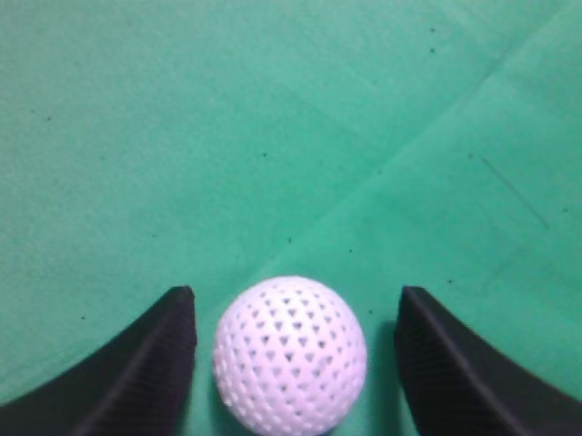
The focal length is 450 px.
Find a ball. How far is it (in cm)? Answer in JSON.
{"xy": [289, 359], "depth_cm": 10.0}
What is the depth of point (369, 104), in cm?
14.4
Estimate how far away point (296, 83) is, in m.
0.144
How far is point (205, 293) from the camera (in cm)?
14.2
